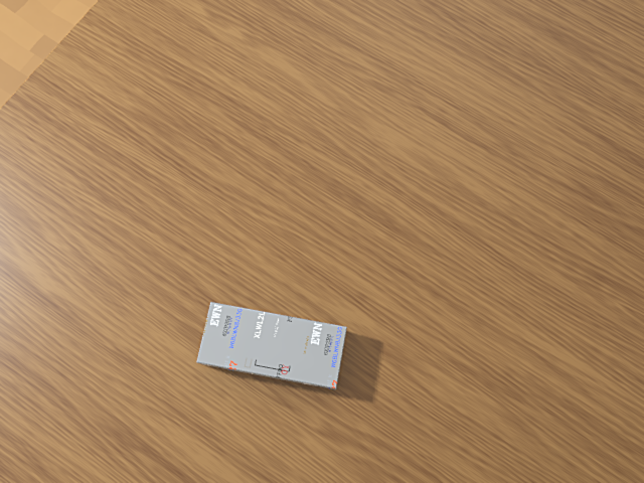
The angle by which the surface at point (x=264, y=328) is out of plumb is 90°.
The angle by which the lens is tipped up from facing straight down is 16°.
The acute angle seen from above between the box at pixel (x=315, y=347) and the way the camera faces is 81°.
